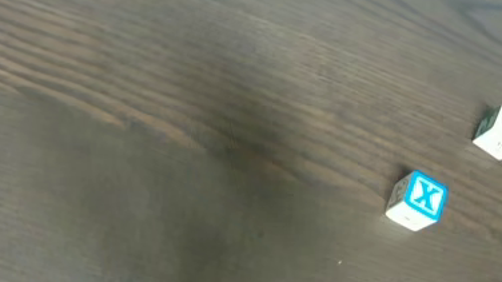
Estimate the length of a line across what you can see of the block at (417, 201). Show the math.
Actual span: about 4.2 cm
Endpoints: (405, 227), (429, 178)
Span in pixels = sqrt((429 - 405)^2 + (227 - 178)^2) = 55 px
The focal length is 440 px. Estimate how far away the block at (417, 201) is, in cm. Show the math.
Distance = focal length * actual span / span in pixels = 440 * 4.2 / 55 = 33.6 cm
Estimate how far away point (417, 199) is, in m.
0.315
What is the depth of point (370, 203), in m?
0.340
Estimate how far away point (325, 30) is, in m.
0.394
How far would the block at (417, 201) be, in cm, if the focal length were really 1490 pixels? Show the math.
Distance = focal length * actual span / span in pixels = 1490 * 4.2 / 55 = 113.8 cm
